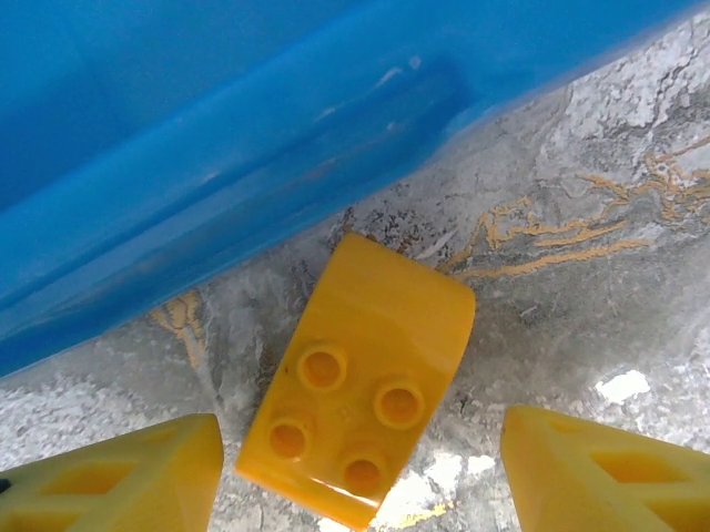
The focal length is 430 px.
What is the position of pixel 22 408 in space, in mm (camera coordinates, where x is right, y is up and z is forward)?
(-88, -37, 113)

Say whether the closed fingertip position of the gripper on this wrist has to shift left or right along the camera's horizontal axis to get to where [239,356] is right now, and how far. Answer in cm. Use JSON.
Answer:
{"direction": "left", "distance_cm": 3.0}

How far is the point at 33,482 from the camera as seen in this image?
0.209 ft

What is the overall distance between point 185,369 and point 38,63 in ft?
0.259

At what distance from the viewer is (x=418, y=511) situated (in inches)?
4.25

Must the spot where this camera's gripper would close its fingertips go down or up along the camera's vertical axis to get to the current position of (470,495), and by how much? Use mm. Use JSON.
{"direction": "down", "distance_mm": 21}

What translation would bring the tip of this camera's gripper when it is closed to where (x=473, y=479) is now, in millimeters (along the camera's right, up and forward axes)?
(28, -17, 12)

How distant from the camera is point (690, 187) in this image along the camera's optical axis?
0.093 meters

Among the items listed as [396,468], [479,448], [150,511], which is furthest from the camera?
[479,448]

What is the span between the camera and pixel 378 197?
9.9cm

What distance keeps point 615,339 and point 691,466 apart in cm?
3.8

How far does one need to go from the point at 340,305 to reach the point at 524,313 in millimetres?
45

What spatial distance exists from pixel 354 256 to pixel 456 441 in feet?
0.177

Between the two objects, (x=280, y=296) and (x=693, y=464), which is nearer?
(x=693, y=464)

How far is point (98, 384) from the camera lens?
0.361 feet

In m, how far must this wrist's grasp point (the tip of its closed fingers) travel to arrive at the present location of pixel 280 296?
0.036

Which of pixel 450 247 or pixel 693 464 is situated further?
pixel 450 247

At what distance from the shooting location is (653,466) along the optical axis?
0.068 m

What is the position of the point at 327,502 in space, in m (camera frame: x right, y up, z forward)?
(-0.006, -0.048, 0.087)

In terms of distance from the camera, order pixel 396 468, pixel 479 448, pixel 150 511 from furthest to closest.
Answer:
pixel 479 448, pixel 396 468, pixel 150 511

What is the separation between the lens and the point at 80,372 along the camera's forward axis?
0.110 m

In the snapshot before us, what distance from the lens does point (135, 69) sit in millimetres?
97

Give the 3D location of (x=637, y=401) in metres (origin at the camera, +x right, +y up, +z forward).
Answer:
(0.066, -0.032, 0.100)

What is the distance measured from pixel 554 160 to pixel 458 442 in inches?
2.74

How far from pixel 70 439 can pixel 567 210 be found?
0.136 m

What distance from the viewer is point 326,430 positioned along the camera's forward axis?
0.085 m

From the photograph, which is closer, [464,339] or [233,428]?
[464,339]
